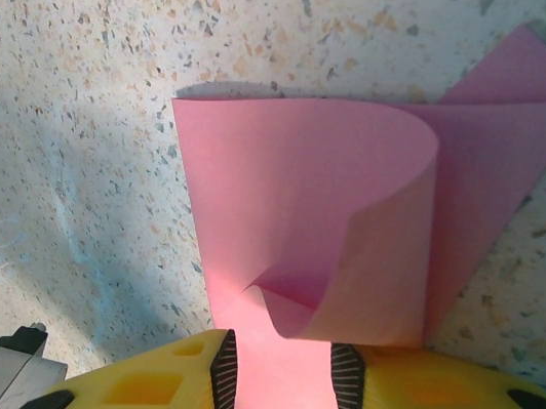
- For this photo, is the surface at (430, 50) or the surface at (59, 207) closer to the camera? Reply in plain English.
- Pretty sure it's the surface at (430, 50).
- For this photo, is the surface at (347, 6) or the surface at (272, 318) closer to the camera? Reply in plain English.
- Pretty sure it's the surface at (347, 6).
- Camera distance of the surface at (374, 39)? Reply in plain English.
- Roughly 63mm.
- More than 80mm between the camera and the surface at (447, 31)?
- no
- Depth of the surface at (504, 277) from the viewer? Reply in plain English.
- Looks like 63mm.
